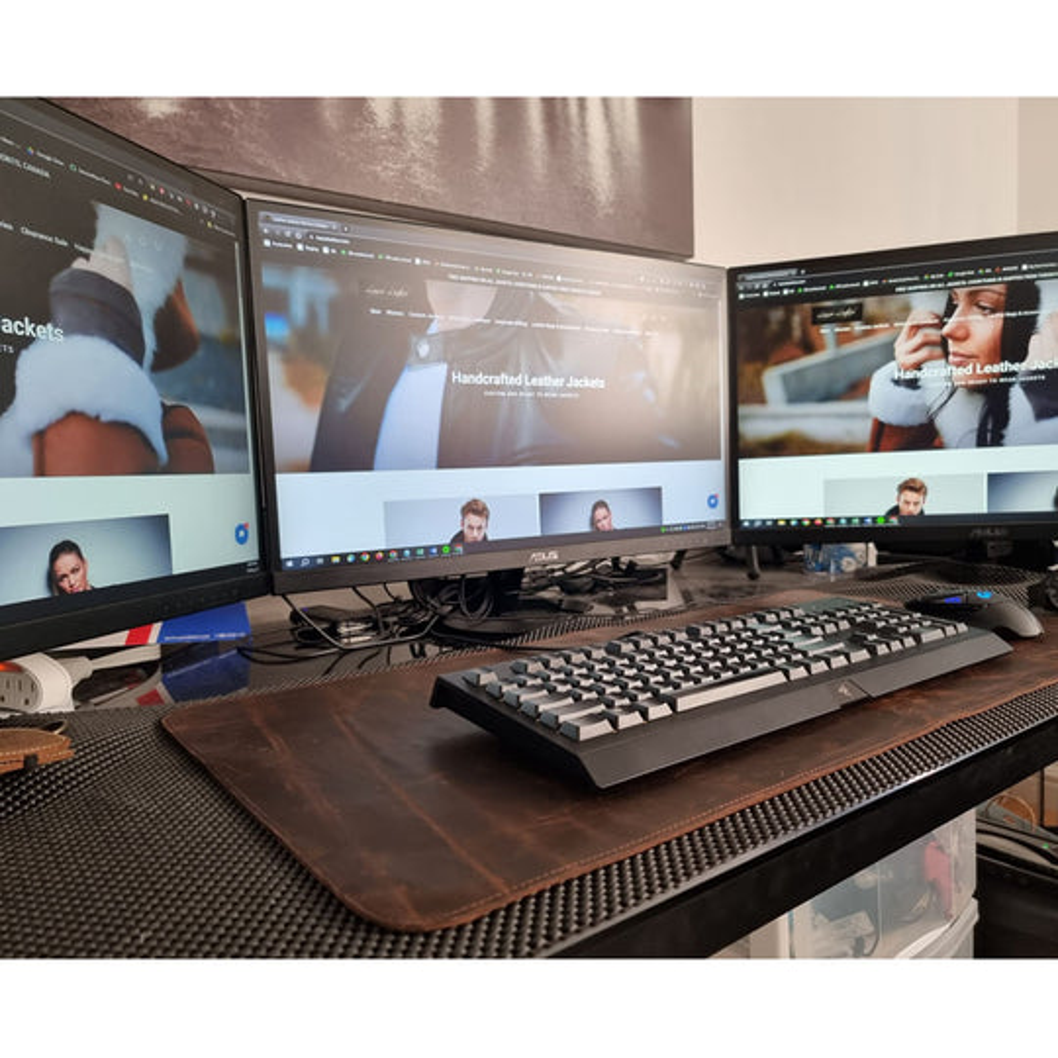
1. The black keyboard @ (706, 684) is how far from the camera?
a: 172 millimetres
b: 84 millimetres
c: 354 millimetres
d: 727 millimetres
d
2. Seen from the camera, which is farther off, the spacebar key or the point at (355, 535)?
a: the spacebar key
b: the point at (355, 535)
b
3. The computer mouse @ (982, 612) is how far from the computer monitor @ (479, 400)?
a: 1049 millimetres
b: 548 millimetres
b
